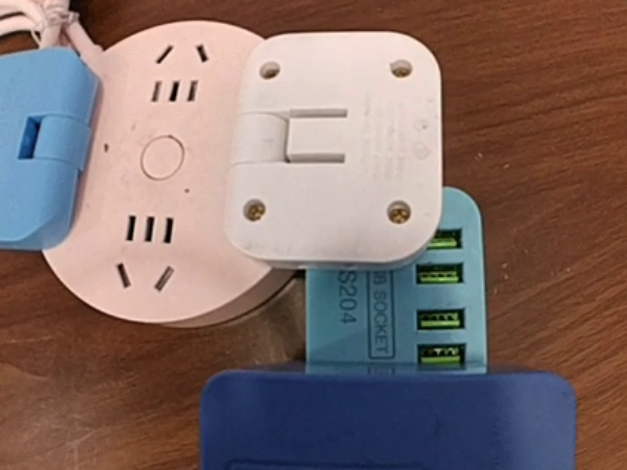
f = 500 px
(1) Measure the width of the white plug at pixel (x=334, y=186) from the image.
Solution: Looks like 0.053 metres.
(2) How far does the white plug at pixel (x=334, y=186) sit from the blue plug at pixel (x=17, y=144)?
Solution: I get 0.100 metres.
